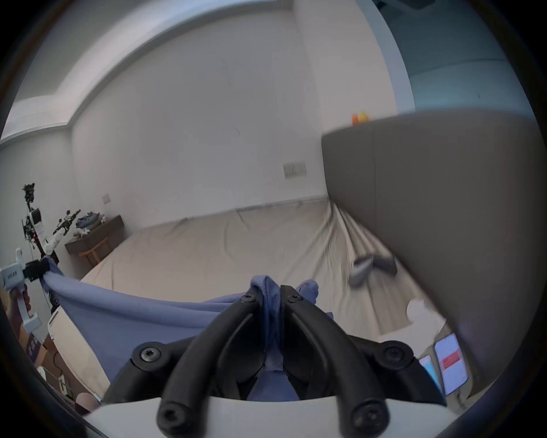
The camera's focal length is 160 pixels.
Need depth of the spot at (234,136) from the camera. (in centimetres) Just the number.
116
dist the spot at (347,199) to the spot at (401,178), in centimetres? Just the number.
50
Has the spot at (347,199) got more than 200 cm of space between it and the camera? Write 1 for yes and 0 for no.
0
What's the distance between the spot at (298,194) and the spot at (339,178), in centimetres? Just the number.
46
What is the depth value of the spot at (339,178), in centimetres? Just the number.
94
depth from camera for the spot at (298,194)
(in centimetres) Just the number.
135
